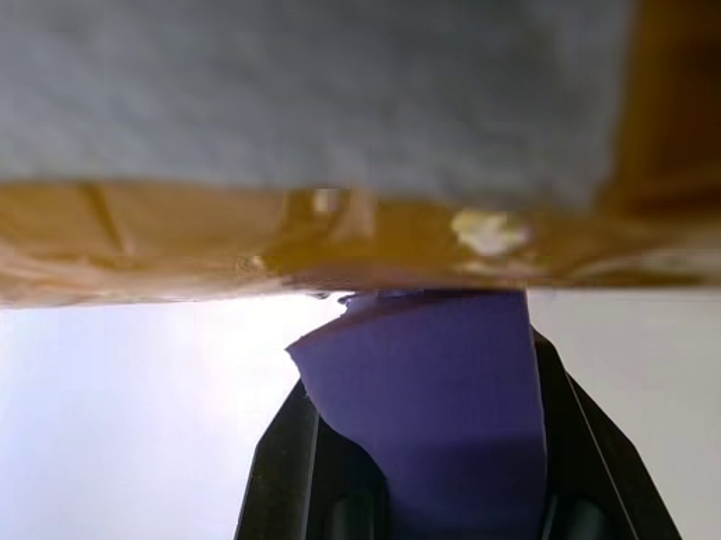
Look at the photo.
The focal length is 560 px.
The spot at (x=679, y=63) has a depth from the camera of 1.9 inches.
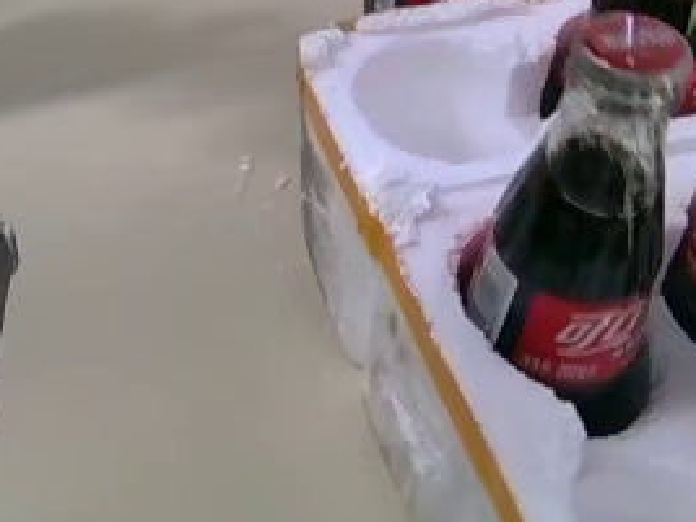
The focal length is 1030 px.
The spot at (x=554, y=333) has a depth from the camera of 11.5 inches.
